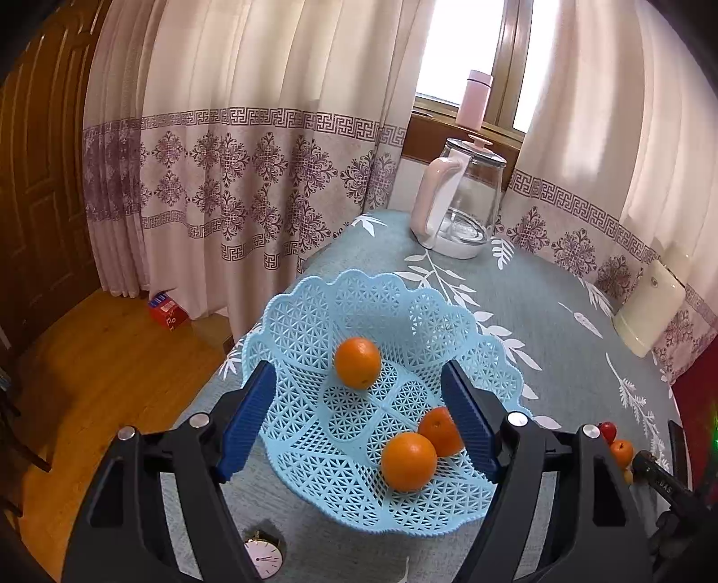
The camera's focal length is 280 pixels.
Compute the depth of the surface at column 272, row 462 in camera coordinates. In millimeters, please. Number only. 112
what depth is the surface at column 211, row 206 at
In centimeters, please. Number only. 82.6
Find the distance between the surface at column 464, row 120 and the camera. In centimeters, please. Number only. 53.2
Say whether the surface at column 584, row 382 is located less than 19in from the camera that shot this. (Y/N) Y
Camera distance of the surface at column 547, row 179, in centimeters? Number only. 48.9
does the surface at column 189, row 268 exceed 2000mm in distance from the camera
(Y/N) N
